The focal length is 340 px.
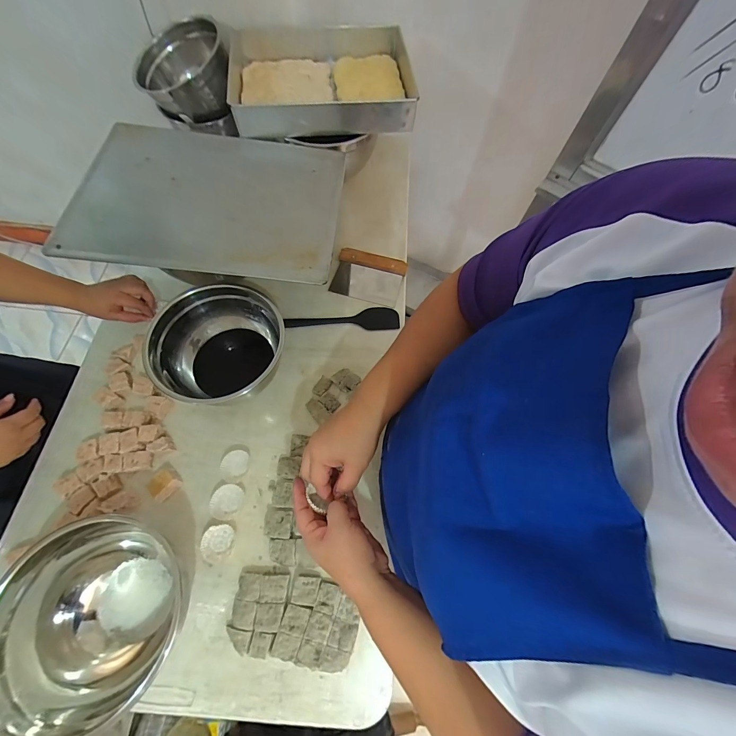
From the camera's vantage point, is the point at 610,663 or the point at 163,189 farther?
the point at 163,189

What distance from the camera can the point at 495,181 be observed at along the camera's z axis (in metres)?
1.10

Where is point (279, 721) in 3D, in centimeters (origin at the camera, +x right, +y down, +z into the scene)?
(-11.6, 46.4, 44.1)

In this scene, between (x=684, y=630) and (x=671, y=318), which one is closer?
(x=684, y=630)

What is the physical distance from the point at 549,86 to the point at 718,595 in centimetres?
122.3

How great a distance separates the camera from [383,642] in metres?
0.32

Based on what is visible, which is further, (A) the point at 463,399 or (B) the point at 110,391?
(B) the point at 110,391

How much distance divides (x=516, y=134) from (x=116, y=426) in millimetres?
1187

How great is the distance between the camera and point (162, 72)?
2.387ft

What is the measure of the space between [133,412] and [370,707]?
1.865 ft

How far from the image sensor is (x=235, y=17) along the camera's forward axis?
0.75 m

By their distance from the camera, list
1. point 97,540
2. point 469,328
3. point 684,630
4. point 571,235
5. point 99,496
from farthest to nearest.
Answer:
point 99,496
point 97,540
point 469,328
point 571,235
point 684,630

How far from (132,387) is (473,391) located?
601 millimetres

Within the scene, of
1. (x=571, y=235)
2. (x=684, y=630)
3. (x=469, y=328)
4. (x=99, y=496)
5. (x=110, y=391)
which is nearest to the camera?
(x=684, y=630)

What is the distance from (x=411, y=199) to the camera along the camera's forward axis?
3.796ft

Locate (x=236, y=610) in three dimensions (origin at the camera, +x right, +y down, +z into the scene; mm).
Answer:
(-186, 344, 476)

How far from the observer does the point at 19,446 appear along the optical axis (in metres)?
0.48

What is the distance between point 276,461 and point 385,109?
2.293 ft

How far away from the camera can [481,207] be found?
47.34 inches

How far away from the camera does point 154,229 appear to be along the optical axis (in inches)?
22.18

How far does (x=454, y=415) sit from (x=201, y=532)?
48.1cm

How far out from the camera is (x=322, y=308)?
693 mm

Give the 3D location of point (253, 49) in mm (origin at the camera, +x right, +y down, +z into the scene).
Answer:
(-257, -718, 756)
